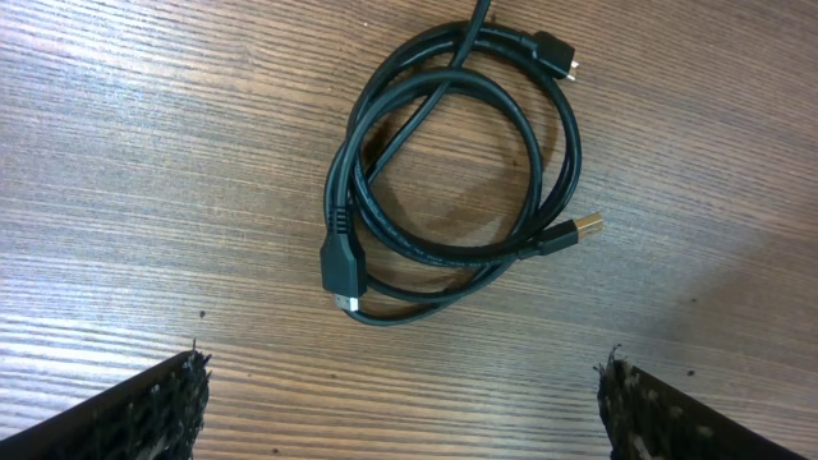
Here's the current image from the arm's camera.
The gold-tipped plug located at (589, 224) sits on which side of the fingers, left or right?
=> right
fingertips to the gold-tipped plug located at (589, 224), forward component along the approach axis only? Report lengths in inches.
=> 4.0 inches
